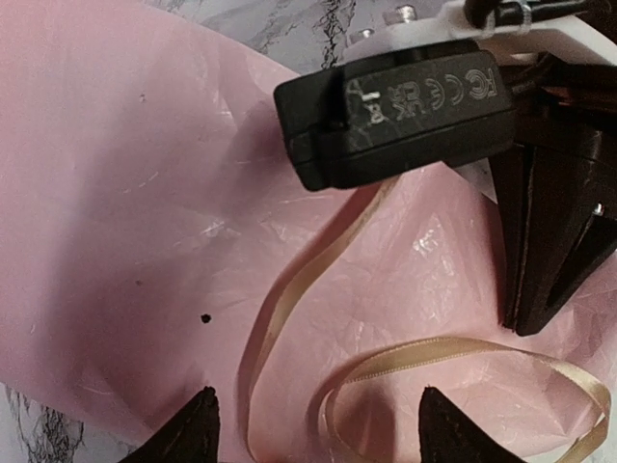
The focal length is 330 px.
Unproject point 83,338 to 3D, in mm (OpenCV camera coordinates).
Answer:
(-81, 35, 91)

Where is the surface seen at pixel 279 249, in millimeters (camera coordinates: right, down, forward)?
(-12, 4, 106)

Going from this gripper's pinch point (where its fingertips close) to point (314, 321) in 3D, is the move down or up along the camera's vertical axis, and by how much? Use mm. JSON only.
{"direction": "up", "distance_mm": 25}

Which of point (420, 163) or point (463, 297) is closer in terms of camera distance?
point (420, 163)

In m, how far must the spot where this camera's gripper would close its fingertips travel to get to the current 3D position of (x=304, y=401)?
0.018

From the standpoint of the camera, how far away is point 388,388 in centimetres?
11.2

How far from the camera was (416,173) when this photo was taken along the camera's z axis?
0.358 feet

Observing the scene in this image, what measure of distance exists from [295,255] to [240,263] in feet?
0.060

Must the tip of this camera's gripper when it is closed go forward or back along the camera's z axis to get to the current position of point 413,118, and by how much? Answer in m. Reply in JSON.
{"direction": "back", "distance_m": 0.037}

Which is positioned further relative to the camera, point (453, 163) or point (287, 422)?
point (287, 422)

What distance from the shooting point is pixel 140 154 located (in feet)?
0.292

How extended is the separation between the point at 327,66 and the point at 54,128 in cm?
14.5

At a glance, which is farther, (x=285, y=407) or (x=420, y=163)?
(x=285, y=407)

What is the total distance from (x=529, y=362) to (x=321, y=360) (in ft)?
0.300

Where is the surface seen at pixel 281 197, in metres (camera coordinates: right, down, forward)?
(-0.011, -0.013, 0.103)

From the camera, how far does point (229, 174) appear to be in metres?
0.097

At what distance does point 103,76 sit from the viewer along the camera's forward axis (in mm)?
79

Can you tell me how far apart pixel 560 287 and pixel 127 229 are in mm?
162

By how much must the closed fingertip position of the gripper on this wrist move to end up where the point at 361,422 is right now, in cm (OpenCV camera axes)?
(1.7, 1.7, 1.7)

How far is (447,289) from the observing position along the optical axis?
11.3 centimetres

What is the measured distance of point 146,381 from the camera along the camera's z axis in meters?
0.098

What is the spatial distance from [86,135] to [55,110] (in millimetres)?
16

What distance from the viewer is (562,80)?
6.9 centimetres

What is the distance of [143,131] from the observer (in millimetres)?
88

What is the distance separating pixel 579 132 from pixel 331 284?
0.092 m
